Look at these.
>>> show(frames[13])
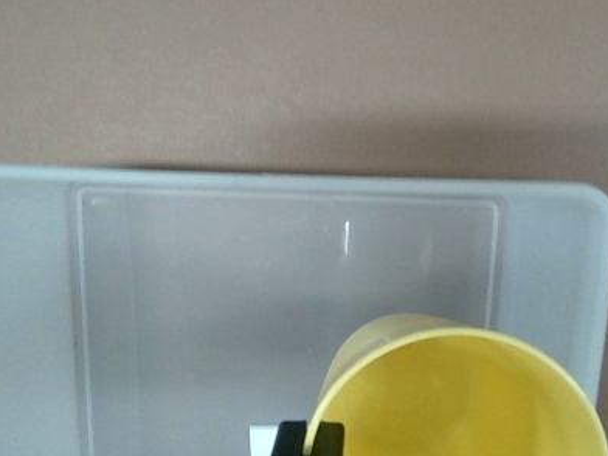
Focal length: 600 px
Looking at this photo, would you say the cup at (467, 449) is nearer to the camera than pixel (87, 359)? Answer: yep
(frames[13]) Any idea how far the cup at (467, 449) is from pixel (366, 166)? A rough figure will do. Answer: 14 cm
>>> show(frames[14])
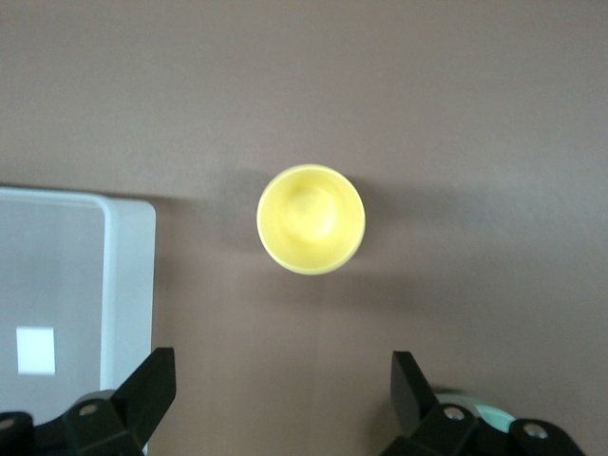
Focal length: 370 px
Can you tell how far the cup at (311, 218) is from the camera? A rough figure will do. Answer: 34 cm
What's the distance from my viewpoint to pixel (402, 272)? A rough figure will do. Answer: 35 cm
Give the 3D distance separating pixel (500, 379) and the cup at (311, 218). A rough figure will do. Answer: 25 cm
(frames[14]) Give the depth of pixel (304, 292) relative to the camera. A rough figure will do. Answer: 35 cm
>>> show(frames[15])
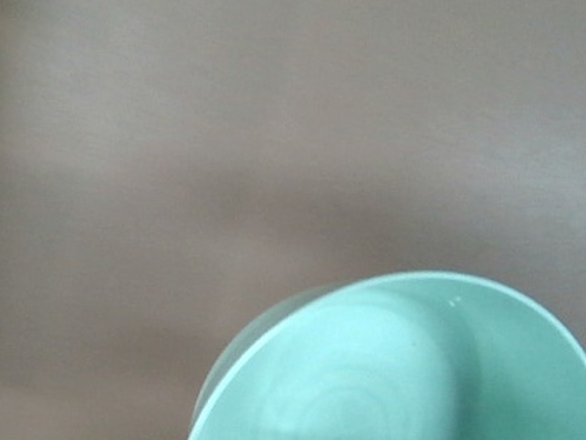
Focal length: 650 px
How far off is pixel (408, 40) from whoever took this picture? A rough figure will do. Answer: 35 cm
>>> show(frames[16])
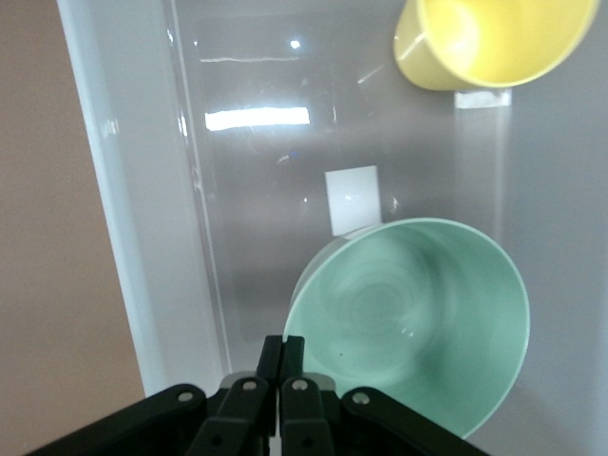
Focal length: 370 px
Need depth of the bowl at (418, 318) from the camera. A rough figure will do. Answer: 22 cm
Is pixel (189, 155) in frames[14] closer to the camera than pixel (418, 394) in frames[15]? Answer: nope
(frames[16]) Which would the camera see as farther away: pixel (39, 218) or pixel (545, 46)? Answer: pixel (39, 218)
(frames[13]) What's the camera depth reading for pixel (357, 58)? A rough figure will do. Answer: 29 cm
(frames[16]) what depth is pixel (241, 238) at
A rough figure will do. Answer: 26 cm
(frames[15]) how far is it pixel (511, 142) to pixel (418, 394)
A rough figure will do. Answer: 20 cm
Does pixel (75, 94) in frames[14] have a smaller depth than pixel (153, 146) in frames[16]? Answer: nope
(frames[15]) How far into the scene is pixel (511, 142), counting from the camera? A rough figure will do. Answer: 37 cm
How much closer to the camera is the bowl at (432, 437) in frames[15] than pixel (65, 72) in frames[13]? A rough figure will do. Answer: 9 cm
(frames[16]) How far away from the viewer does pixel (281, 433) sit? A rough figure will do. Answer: 9 cm
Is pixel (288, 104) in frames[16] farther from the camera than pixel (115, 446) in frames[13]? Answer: nope
